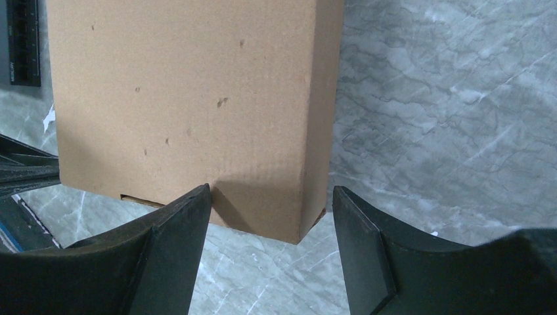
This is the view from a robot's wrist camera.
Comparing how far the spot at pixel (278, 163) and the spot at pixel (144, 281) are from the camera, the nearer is the spot at pixel (144, 281).
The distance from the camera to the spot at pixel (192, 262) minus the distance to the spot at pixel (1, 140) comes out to -11.0 cm.
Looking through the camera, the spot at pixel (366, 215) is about 9.7 cm away.
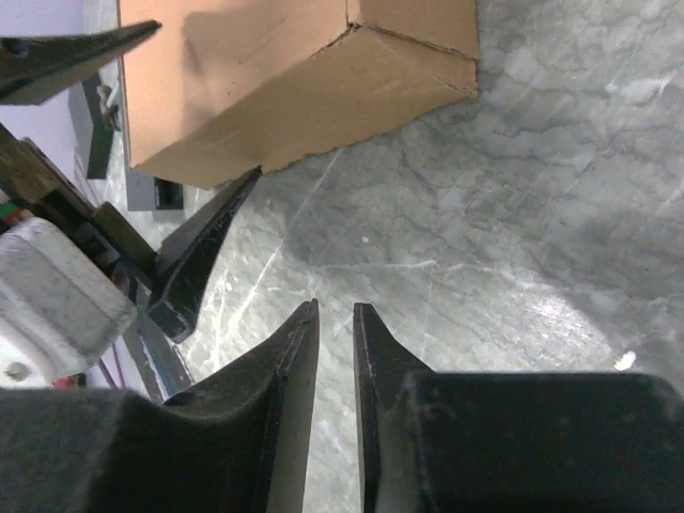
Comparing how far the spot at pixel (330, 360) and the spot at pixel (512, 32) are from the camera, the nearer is the spot at pixel (512, 32).
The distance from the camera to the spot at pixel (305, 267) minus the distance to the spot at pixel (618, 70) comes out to 14.5 cm.
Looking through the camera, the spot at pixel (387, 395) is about 7.2 cm away.
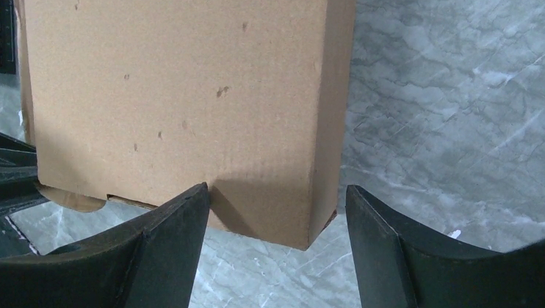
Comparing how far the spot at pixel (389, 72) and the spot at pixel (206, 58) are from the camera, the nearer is the spot at pixel (206, 58).
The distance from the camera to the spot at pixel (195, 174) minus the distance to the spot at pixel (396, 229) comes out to 7.0 cm.
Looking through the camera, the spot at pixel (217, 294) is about 24.3 cm away.
